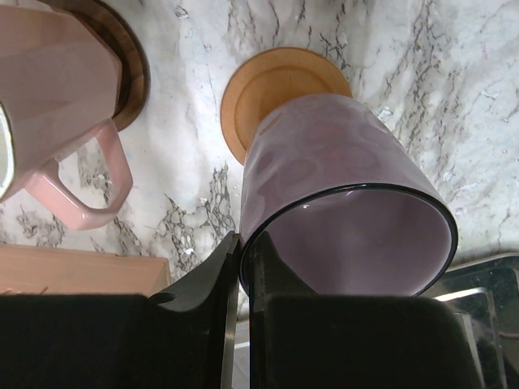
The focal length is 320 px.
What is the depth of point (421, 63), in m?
0.196
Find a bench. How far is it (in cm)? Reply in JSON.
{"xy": [454, 73], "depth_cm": 19.7}
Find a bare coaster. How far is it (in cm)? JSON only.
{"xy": [276, 85], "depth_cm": 20.4}
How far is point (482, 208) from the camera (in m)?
0.240
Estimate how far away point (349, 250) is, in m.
0.174
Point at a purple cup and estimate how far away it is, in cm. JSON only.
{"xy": [340, 186], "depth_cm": 10.5}
